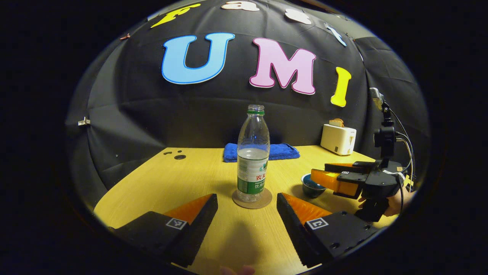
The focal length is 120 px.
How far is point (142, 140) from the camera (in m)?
0.473
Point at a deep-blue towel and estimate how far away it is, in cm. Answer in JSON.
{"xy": [283, 151], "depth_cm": 52.9}
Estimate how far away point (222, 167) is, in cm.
42.0
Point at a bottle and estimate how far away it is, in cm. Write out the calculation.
Position in the image: (253, 142)
Endpoints: (237, 153), (268, 153)
Size in the image = 268 - 237 = 31 px
True size ≈ 5.5 cm
Distance from the camera = focal length * true size / size in the image = 120 * 5.5 / 31 = 21.3 cm
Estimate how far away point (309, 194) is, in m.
0.249
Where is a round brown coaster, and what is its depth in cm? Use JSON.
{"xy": [251, 205], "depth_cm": 23.6}
